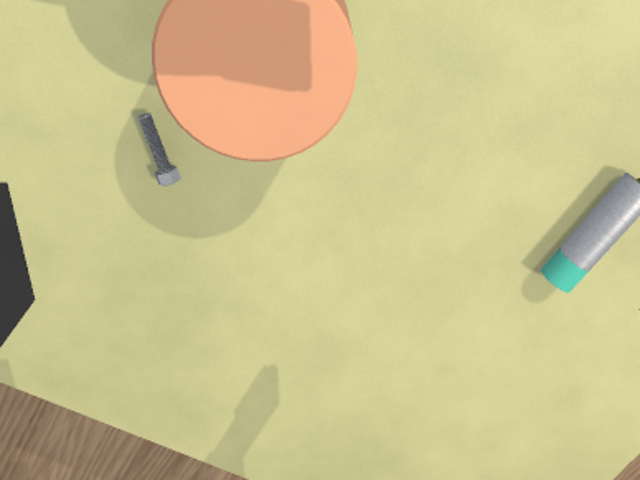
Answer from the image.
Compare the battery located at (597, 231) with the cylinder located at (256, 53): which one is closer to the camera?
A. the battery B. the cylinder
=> B.
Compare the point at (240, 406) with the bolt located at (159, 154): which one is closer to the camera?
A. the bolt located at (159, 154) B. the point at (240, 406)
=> A.
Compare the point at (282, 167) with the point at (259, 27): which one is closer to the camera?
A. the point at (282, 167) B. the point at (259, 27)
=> B.
